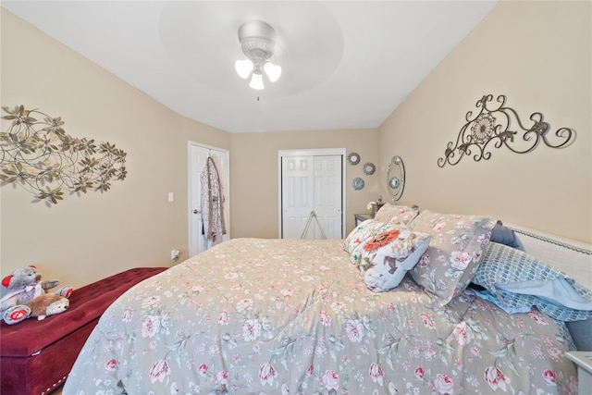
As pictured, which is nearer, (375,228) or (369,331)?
(369,331)

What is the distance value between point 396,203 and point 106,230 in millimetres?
3284

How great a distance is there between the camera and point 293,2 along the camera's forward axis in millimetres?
1196

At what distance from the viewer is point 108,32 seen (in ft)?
4.69

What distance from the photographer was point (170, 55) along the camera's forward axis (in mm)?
1634

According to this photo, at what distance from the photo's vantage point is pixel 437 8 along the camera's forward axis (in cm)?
122

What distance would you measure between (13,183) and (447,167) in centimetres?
313

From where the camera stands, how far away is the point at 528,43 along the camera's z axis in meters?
1.02

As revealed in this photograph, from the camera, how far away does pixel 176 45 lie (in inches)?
60.0

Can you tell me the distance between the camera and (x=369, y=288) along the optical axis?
3.38 ft

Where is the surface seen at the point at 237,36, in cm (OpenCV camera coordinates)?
(-43, -117, 144)

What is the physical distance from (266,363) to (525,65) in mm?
1924

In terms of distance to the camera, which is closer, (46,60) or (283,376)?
(283,376)

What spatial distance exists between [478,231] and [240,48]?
193cm

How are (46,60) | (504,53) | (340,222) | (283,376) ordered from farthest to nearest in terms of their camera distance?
(340,222), (46,60), (504,53), (283,376)

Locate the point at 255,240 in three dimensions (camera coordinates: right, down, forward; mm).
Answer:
(-408, 431, 2012)

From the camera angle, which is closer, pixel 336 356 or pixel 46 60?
pixel 336 356

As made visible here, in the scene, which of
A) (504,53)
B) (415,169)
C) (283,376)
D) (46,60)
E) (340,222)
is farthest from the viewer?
(340,222)

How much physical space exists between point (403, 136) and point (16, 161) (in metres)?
3.41

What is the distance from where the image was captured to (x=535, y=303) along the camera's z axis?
839mm

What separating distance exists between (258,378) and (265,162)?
3.31 metres

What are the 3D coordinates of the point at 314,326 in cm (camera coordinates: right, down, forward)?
(8, 55, 85)

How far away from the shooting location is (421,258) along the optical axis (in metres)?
1.02
